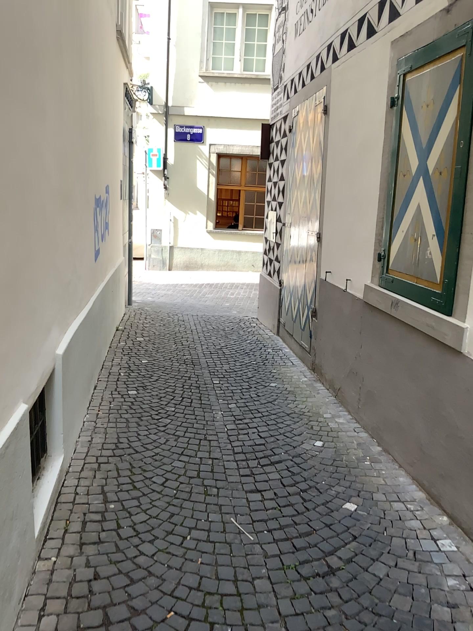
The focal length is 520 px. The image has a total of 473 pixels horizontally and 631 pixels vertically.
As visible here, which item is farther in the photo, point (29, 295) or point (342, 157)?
point (342, 157)

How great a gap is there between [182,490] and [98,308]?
225cm

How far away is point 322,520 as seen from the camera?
277 centimetres

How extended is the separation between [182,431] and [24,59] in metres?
2.58

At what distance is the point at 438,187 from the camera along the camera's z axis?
296 centimetres

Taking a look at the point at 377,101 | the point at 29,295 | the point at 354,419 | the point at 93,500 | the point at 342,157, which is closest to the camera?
the point at 29,295

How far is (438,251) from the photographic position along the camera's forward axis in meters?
2.98

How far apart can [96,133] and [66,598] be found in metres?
3.59

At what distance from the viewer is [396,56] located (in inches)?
135

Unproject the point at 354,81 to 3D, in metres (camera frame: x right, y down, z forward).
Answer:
(0.93, -1.78, 4.11)

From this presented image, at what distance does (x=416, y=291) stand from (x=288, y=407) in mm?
1619

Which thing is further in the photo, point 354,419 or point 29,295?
point 354,419

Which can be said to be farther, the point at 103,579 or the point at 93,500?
the point at 93,500

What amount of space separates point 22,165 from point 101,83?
9.91ft

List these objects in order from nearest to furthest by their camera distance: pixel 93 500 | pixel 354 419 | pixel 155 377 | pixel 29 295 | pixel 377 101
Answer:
1. pixel 29 295
2. pixel 93 500
3. pixel 377 101
4. pixel 354 419
5. pixel 155 377

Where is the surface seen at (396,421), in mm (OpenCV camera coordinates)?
(1051, 736, 3416)

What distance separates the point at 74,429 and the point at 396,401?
82.6 inches

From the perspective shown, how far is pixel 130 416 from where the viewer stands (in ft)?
12.9

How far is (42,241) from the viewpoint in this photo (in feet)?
7.95

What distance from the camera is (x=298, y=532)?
2662mm

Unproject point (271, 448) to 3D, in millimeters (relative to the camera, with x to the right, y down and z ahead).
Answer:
(244, 962, 3600)

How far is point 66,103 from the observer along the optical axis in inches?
118

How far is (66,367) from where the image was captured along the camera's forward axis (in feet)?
10.0
